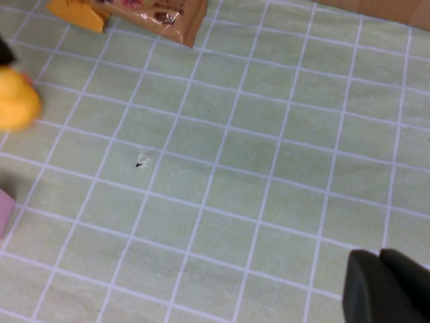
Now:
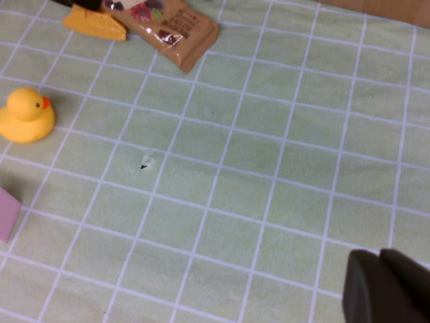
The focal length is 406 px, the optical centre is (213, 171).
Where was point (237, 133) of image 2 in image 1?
[233, 132]
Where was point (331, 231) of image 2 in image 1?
[326, 231]
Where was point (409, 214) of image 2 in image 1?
[403, 214]
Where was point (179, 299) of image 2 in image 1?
[174, 298]
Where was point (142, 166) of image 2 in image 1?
[137, 164]
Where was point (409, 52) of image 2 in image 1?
[404, 53]
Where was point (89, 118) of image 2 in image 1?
[83, 115]
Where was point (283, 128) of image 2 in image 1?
[279, 127]
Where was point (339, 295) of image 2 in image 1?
[335, 295]
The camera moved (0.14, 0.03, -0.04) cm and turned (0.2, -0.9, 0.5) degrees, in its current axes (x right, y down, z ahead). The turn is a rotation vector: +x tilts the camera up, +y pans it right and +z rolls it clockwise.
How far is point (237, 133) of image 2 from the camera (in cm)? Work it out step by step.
In image 1: (233, 132)
Lens distortion: small
Without the rotation = (233, 132) rotated by (-0.2, 0.9, -0.5) degrees = (239, 133)
Disparity in x = 239 − 237 = 2 px, too small to triangulate
Depth ≈ 36.4 cm
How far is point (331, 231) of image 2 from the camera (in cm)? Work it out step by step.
In image 1: (326, 231)
Lens distortion: small
Without the rotation = (326, 231) rotated by (-0.2, 0.9, -0.5) degrees = (333, 232)
Disparity in x = 333 − 331 = 2 px, too small to triangulate
Depth ≈ 32.2 cm
